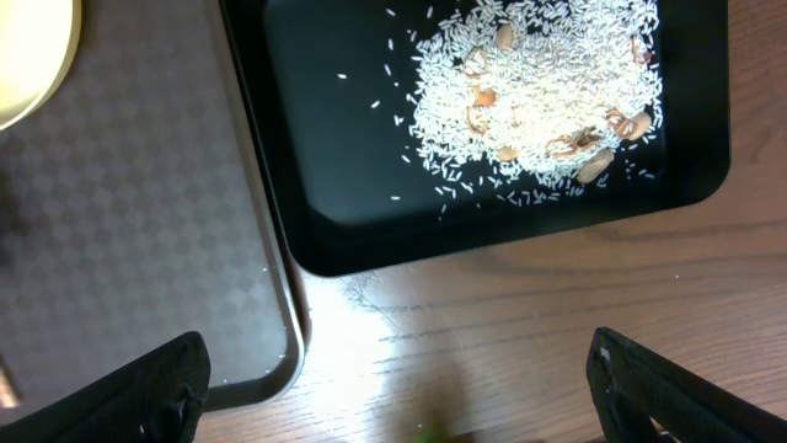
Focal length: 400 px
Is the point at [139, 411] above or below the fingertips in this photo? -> below
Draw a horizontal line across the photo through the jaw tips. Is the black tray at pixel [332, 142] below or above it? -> above
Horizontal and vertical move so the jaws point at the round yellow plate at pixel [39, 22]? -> left 21.8 cm, then up 8.0 cm
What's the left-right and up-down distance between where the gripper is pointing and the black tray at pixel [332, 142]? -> left 4.0 cm, then up 0.7 cm
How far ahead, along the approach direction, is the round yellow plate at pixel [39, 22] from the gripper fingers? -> 20.0 cm
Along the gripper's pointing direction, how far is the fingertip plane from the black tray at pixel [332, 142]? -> 19.3 cm
